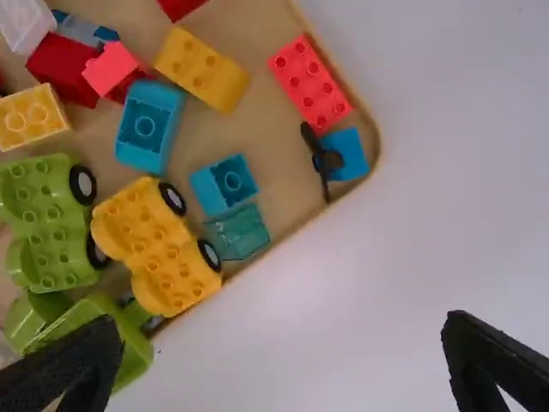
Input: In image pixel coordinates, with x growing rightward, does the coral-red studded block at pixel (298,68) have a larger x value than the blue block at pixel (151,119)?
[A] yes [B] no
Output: A
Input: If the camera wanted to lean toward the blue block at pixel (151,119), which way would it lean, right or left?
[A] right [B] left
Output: B
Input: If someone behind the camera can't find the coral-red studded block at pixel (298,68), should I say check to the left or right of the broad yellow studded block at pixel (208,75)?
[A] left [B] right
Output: B
